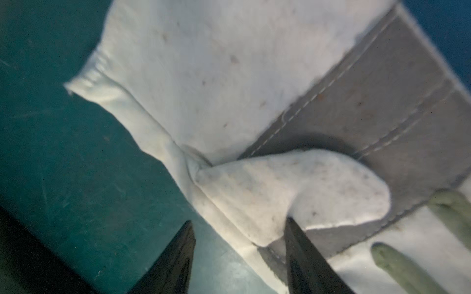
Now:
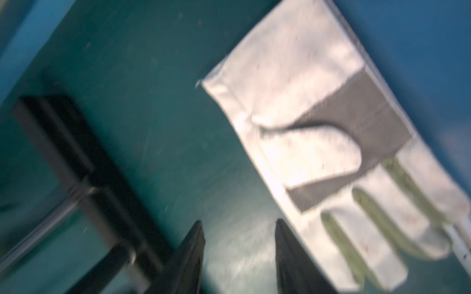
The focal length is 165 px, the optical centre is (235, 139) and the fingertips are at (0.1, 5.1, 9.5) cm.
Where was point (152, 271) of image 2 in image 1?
out of view
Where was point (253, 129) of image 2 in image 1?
[187, 160]
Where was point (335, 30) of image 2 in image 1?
out of view
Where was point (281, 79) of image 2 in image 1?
[218, 57]
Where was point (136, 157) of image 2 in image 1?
[38, 210]
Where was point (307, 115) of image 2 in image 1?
[280, 126]
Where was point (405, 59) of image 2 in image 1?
out of view
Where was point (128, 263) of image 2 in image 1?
out of view
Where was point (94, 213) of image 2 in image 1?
out of view
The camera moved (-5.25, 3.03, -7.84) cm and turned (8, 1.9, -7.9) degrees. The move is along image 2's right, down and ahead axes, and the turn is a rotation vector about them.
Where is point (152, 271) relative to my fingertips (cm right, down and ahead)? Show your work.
Match in image 1: out of view, so can't triangulate
Depth by eye: about 18.1 cm
Right of the camera: about -9.1 cm
Down from the camera: about 13.6 cm
From the fingertips = (right, down, depth) - fingertips = (-9.1, 13.6, 18.1) - (0.1, 5.1, 9.5) = (-9.2, 8.5, 8.6) cm
Would closing now pinch that exact spot? no
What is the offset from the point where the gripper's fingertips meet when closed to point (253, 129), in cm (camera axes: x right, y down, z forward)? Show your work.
Match in image 1: (187, 160)
Lens distortion: small
With the camera's turn undone = (187, 160) rotated by (-8, -1.9, 7.9) degrees = (176, 177)
Parallax in x = 176 - 253 = -77 px
Pixels from centre = 176 - 235 = -59 px
Depth = (focal length * move right - pixels from centre * move ahead) / parallax = (165 * (-5.25) - (-59) * (-7.84)) / (-77) = (-866.25 - 462.56) / (-77) = -1328.81 / (-77) = 17.3 cm
Right of the camera = (x - centre x) * depth / focal length = (253 - 235) * 17.3 / 165 = 1.9 cm
Down from the camera = (y - centre y) * depth / focal length = (129 - 139) * 17.3 / 165 = -1.0 cm
From the fingertips = (right, down, depth) - fingertips = (1.9, -1.0, 17.3) - (0.1, 5.1, 9.5) = (1.8, -6.1, 7.8) cm
Would closing now pinch that exact spot? no
